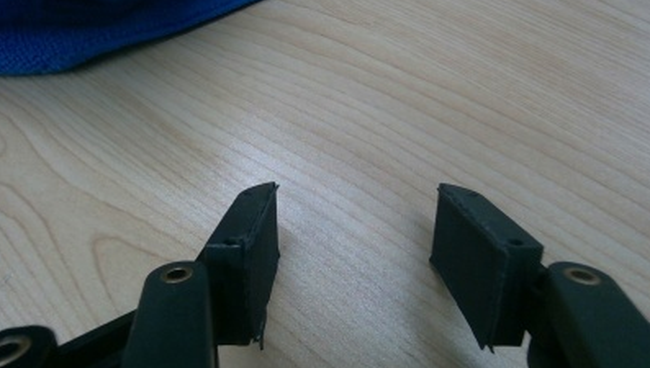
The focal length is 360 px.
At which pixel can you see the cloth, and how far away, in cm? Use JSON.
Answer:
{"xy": [79, 23], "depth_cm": 14.4}

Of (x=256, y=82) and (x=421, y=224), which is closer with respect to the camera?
(x=421, y=224)

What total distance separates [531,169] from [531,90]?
37 mm

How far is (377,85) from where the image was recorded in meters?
0.141

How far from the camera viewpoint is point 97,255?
109 mm

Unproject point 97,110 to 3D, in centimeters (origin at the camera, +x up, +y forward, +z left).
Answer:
(2.8, 13.5, 8.7)

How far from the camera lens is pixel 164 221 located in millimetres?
114

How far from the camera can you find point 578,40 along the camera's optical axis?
153 mm

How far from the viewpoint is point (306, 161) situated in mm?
125

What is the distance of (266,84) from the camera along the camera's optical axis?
14.2 cm

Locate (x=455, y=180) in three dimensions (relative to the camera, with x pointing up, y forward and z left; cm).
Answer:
(0.1, 12.1, -4.5)

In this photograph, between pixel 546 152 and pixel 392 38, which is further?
pixel 392 38

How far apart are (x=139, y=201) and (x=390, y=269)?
0.276ft

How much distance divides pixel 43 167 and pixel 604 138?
201 millimetres

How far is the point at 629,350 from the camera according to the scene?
0.046 m

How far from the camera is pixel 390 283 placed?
0.344 feet

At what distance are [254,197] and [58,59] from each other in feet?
0.380

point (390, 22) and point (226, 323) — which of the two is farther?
point (390, 22)
